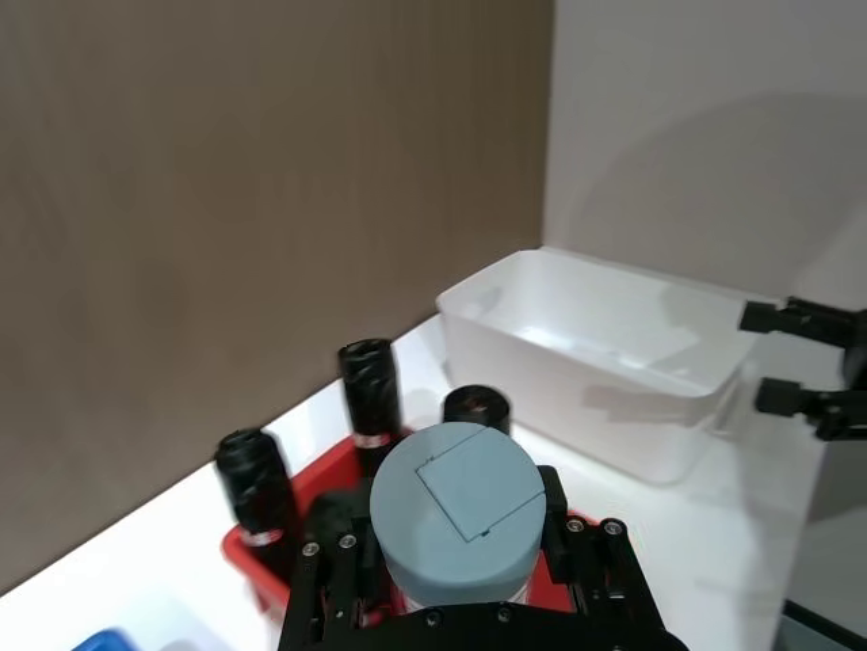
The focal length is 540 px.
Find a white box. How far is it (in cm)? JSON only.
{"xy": [627, 346], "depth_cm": 66.6}
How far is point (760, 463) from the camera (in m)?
0.517
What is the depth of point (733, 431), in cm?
55.7
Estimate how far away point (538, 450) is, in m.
0.549
